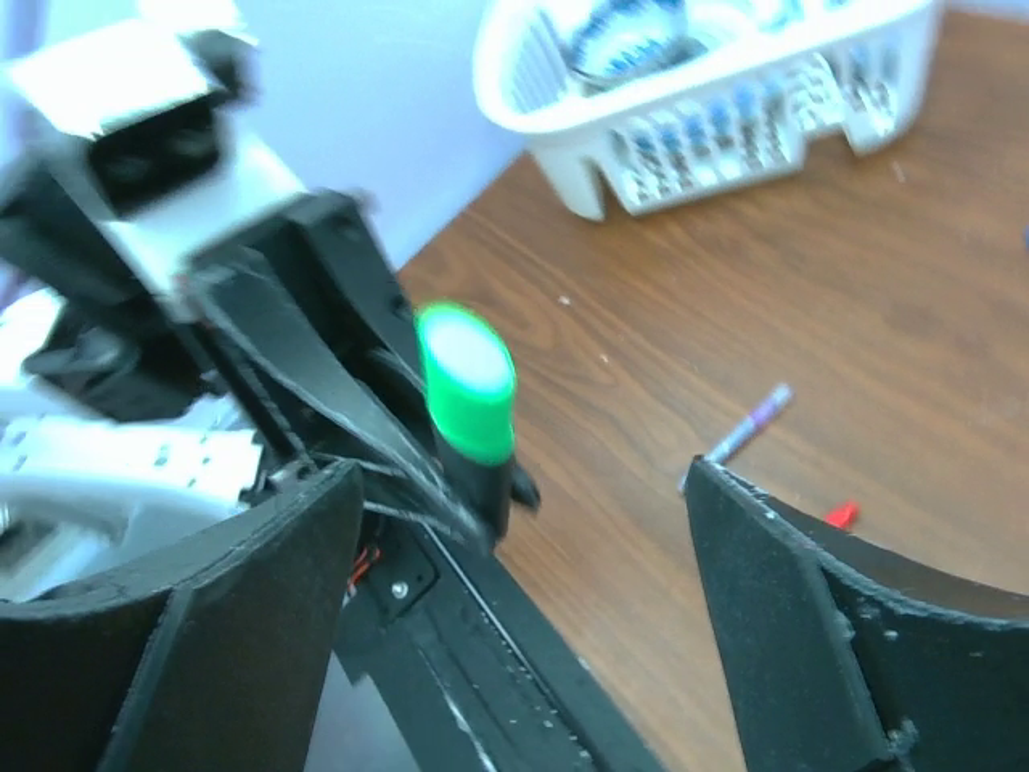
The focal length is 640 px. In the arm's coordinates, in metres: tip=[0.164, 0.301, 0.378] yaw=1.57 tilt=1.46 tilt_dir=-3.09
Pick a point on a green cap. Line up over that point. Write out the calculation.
Green cap: at (467, 361)
Spot straight below the gripper: (735, 688)
Gap right in the image ≈ -0.005 m
Gap up in the image ≈ 0.020 m
Image right, in the arm's axes = (cos(yaw), sin(yaw)) = (cos(1.57), sin(1.57)) = (0.001, 1.000)
Image up, in the arm's axes = (-sin(yaw), cos(yaw)) = (-1.000, 0.001)
Move = gap right * image right + gap up * image up = -0.005 * (0.001, 1.000) + 0.020 * (-1.000, 0.001) = (-0.020, -0.005) m
Target = tip + move = (0.164, 0.301) + (-0.020, -0.005) = (0.144, 0.296) m
Distance to move = sqrt((-0.020)^2 + (-0.005)^2) = 0.021 m
Lined up to begin with (within 0.02 m)? 0.021 >= 0.02, so no
